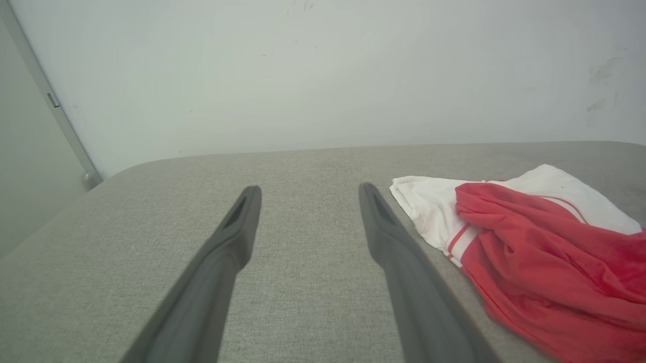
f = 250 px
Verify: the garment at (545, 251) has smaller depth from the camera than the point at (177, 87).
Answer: Yes.
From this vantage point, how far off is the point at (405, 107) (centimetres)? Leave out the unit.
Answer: 62.5
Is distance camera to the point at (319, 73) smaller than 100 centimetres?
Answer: Yes.
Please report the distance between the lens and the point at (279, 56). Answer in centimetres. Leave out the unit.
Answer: 56.5
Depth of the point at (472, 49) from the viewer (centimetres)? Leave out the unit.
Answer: 56.1
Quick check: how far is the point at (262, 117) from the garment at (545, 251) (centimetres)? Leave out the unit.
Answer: 59.5
